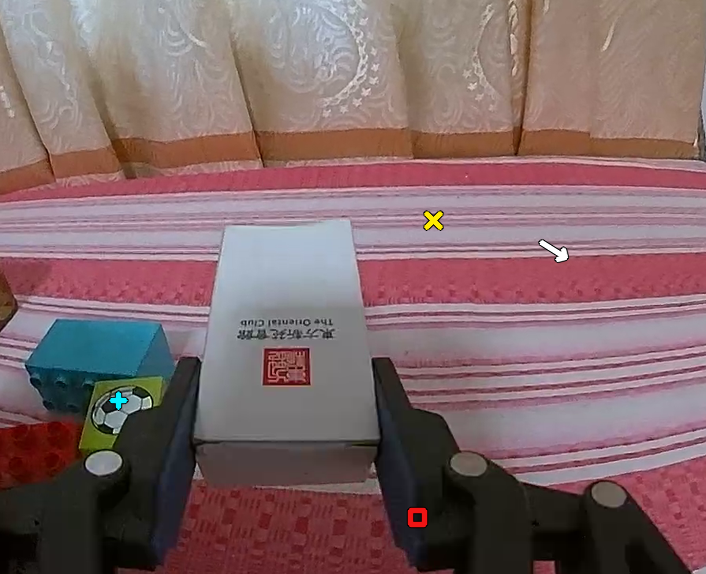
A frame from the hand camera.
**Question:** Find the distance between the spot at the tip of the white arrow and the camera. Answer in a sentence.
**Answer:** As far as I can tell, the spot at the tip of the white arrow is 12.2 inches from the camera.

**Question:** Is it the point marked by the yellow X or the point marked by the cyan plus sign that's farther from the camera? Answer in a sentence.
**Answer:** Of the pair the point marked by the yellow X and the point marked by the cyan plus sign, the one farther out is the point marked by the yellow X.

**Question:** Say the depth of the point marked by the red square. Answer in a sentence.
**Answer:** Measured from the camera, the point marked by the red square is 2.9 inches away.

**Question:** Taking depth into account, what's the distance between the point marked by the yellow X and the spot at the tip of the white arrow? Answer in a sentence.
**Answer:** Between the point marked by the yellow X and the spot at the tip of the white arrow, the distance is 4.1 inches.

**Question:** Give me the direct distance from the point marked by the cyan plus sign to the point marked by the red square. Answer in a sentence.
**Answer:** The segment joining the point marked by the cyan plus sign and the point marked by the red square has a length of 5.7 inches.

